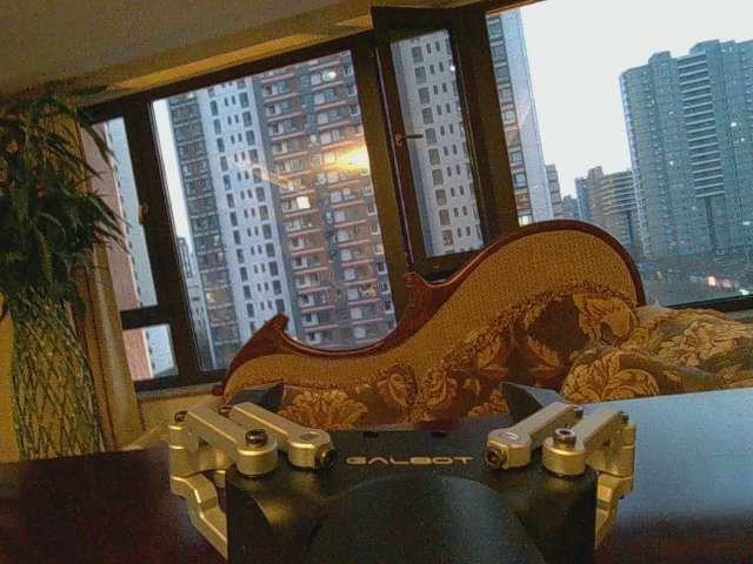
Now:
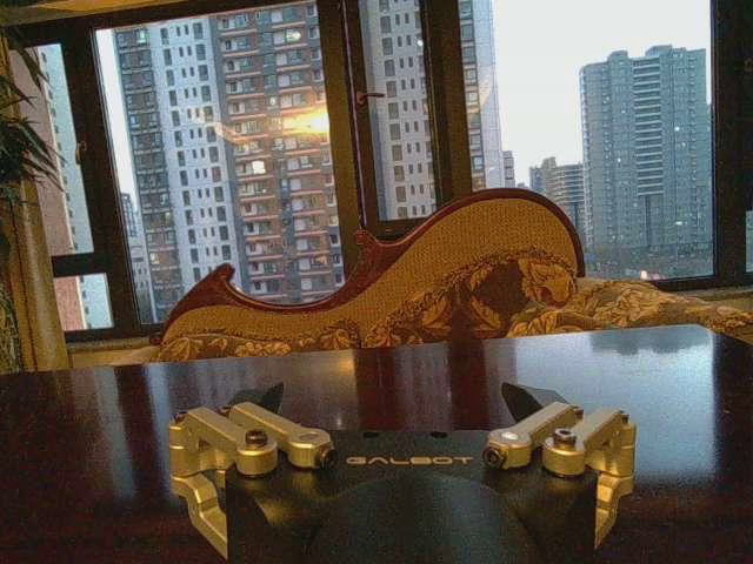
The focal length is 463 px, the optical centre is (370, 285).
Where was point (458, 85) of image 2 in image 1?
[494, 104]
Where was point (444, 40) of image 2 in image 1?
[476, 62]
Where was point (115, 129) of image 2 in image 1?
[171, 181]
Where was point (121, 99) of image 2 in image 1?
[174, 151]
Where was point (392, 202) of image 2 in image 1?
[436, 226]
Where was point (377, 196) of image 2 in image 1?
[420, 222]
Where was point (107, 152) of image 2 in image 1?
[163, 202]
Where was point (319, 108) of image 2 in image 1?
[358, 141]
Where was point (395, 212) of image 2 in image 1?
[440, 235]
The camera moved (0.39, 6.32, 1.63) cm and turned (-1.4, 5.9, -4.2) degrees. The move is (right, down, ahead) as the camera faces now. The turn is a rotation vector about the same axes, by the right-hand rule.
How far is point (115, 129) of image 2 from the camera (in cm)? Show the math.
Same point in image 1: (171, 181)
Lens distortion: small
With the camera's turn undone = (171, 181) rotated by (1.4, -5.9, 4.2) degrees = (119, 146)
Disparity in y = 146 − 129 = 17 px
Pixels from centre = 146 − 285 = -139 px
Depth = (focal length × move down − pixels from centre × move ahead) ÷ disparity = (463 × 6.32 − (-139) × 1.63) ÷ 17 = (2926.16 − (-226.57)) ÷ 17 = 3152.73 ÷ 17 = 185.5 cm
